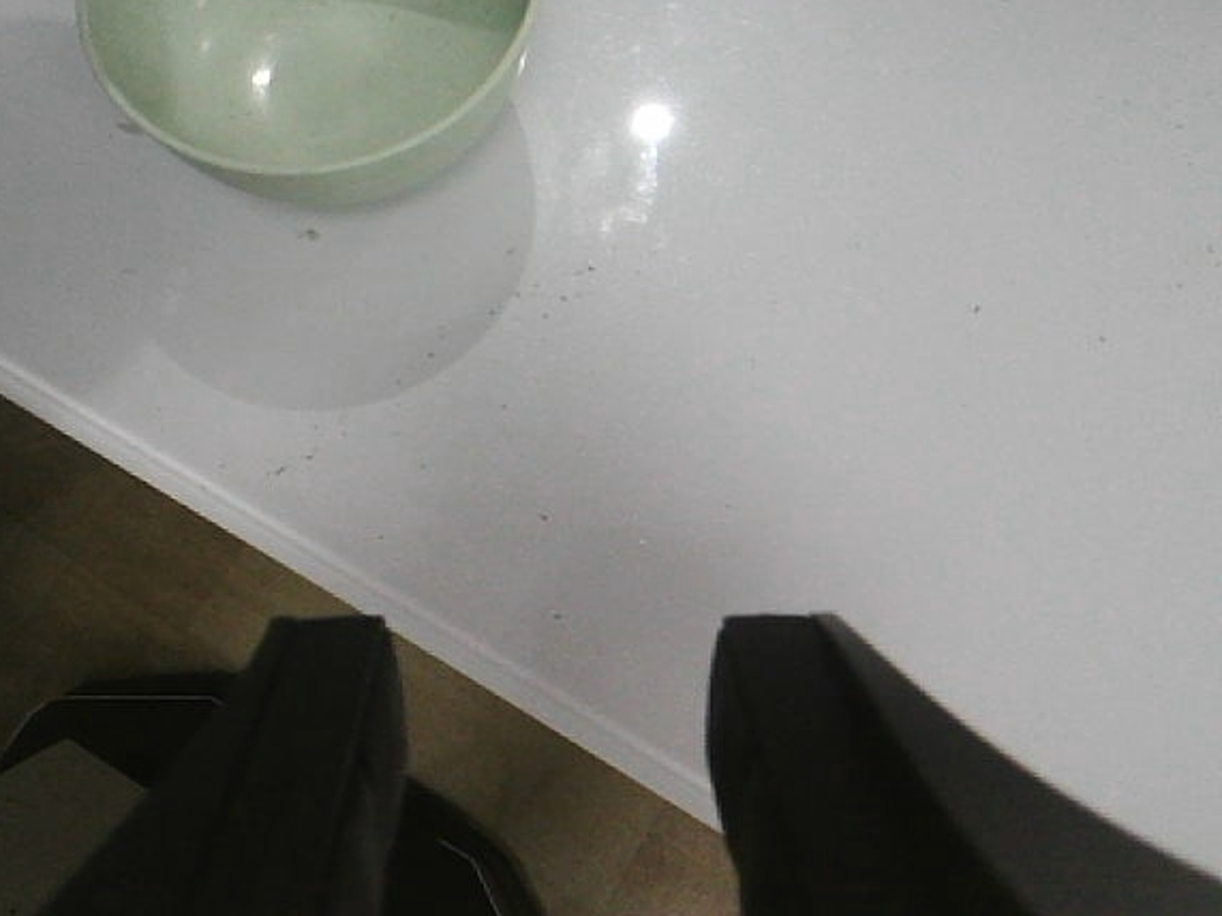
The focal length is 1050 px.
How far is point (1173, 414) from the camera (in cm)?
31.4
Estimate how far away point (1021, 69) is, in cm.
35.2
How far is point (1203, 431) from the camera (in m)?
0.312
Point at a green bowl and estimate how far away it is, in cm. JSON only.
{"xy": [319, 63], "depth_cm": 35.5}
